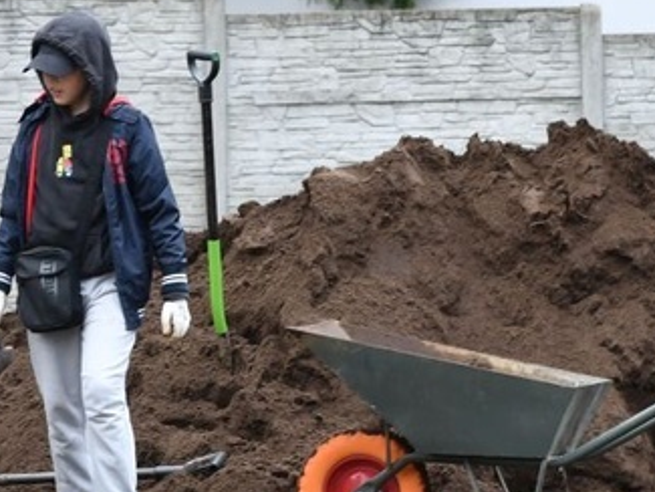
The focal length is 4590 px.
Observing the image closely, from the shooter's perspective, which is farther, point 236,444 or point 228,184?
point 228,184

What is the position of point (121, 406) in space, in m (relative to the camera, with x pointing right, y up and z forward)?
(-0.66, -0.52, 14.80)

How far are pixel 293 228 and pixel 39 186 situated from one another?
5.10 metres

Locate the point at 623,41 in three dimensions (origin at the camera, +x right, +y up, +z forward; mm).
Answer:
(1948, 1346, 30292)

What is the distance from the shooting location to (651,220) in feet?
62.4

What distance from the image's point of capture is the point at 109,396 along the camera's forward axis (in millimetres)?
14705

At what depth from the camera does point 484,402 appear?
49.3 feet

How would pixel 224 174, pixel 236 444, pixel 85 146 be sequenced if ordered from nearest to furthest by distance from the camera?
pixel 85 146
pixel 236 444
pixel 224 174

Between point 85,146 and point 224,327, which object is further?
point 224,327

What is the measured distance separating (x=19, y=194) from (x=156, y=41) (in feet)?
50.3

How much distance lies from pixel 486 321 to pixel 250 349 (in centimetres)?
100

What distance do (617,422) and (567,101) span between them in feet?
42.2

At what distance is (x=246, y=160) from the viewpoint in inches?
1192

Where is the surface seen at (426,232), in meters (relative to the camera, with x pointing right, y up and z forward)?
(0.41, 0.05, 19.21)

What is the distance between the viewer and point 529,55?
30.3m

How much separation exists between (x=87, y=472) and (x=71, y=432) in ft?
0.48

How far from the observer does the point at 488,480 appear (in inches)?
672

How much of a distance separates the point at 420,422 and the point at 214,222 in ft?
12.6

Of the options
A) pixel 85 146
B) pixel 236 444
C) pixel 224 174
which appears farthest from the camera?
pixel 224 174

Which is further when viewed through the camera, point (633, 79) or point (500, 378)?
point (633, 79)

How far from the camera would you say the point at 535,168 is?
19698 millimetres

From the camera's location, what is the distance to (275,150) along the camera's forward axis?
30353mm

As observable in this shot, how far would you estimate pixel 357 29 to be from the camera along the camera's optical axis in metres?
30.4
